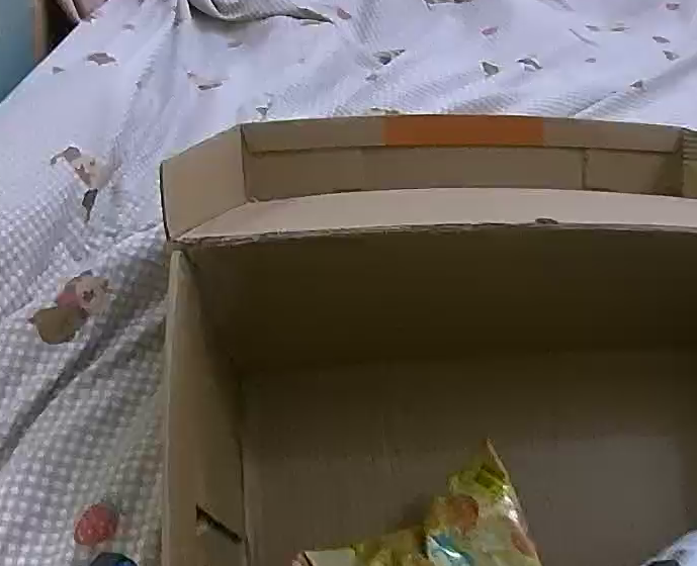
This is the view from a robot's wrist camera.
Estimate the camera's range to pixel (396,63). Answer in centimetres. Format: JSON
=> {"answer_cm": 68.5}
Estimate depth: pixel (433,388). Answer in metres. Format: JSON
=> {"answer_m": 0.279}
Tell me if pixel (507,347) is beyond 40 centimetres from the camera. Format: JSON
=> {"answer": false}
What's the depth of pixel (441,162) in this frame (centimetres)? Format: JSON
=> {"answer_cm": 37.0}
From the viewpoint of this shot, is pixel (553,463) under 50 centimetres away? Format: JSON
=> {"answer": true}
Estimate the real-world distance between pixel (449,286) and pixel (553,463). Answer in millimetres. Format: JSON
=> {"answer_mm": 100}
